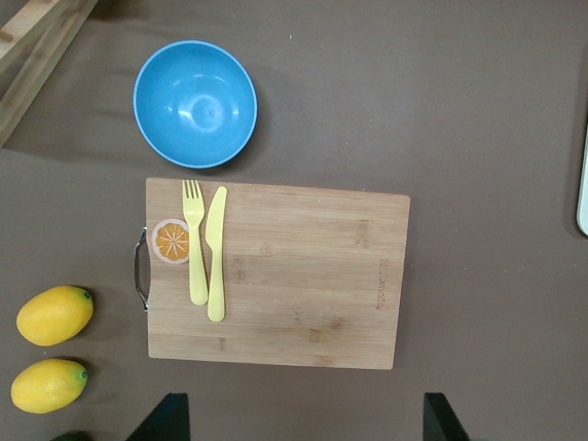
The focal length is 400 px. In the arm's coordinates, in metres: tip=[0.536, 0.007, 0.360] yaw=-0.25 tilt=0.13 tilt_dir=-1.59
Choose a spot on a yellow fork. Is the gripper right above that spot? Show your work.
Yellow fork: pixel (192, 197)
Spot straight below the gripper: (315, 242)
Error right in the picture ~ -0.149 m
Error up in the picture ~ 0.060 m
Picture right, in the arm's axes = (cos(yaw), sin(yaw)) = (cos(-0.25), sin(-0.25)) = (0.969, -0.247)
Picture up, in the arm's axes = (-sin(yaw), cos(yaw)) = (0.247, 0.969)
Move = error right * picture right + error up * picture up = -0.149 * (0.969, -0.247) + 0.060 * (0.247, 0.969) = (-0.130, 0.095) m
New position = tip + move = (0.536, 0.007) + (-0.130, 0.095) = (0.406, 0.102) m
Distance to move = sqrt((-0.130)**2 + 0.095**2) = 0.161 m
Lined up (within 0.02 m)? 0.161 >= 0.02, so no
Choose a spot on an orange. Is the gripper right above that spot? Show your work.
Orange: pixel (170, 241)
Spot straight below the gripper: (315, 242)
Error right in the picture ~ -0.181 m
Error up in the picture ~ 0.007 m
Picture right, in the arm's axes = (cos(yaw), sin(yaw)) = (cos(-0.25), sin(-0.25)) = (0.969, -0.247)
Picture up, in the arm's axes = (-sin(yaw), cos(yaw)) = (0.247, 0.969)
Move = error right * picture right + error up * picture up = -0.181 * (0.969, -0.247) + 0.007 * (0.247, 0.969) = (-0.174, 0.051) m
New position = tip + move = (0.536, 0.007) + (-0.174, 0.051) = (0.362, 0.058) m
Distance to move = sqrt((-0.174)**2 + 0.051**2) = 0.181 m
Lined up (within 0.02 m)? 0.181 >= 0.02, so no
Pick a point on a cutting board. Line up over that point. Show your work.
Cutting board: pixel (314, 256)
Spot straight below the gripper: (315, 242)
Error right in the picture ~ -0.003 m
Error up in the picture ~ -0.018 m
Picture right, in the arm's axes = (cos(yaw), sin(yaw)) = (cos(-0.25), sin(-0.25)) = (0.969, -0.247)
Picture up, in the arm's axes = (-sin(yaw), cos(yaw)) = (0.247, 0.969)
Move = error right * picture right + error up * picture up = -0.003 * (0.969, -0.247) + (-0.018) * (0.247, 0.969) = (-0.007, -0.017) m
New position = tip + move = (0.536, 0.007) + (-0.007, -0.017) = (0.529, -0.010) m
Distance to move = sqrt((-0.007)**2 + (-0.017)**2) = 0.018 m
Already lined up (within 0.02 m)? 0.018 < 0.02, so yes
